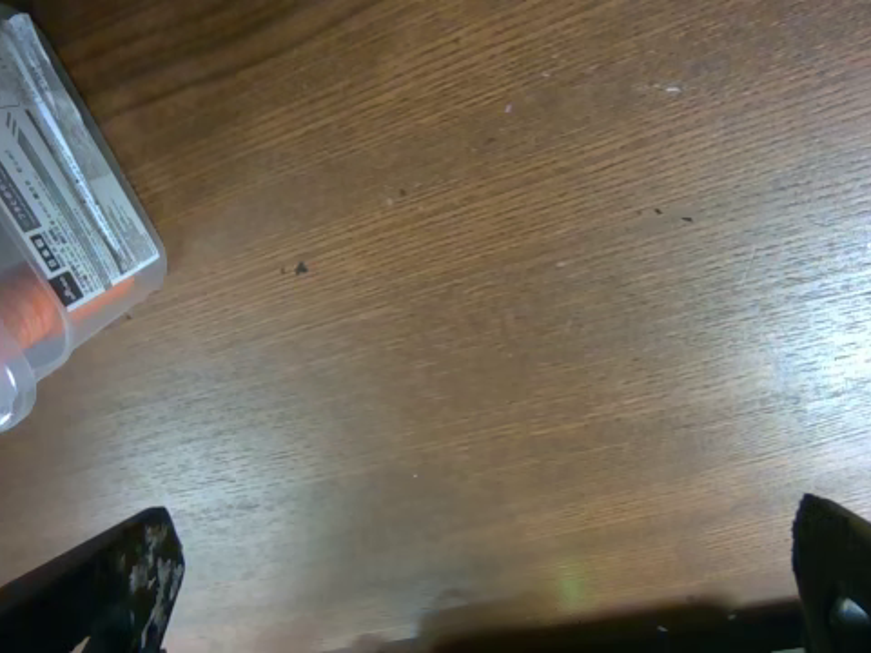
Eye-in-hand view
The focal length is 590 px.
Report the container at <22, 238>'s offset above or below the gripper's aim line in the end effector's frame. You'd move 2.1 cm up.
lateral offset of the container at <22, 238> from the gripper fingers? Probably 13.6 cm to the left.
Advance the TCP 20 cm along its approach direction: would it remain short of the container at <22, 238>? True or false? false
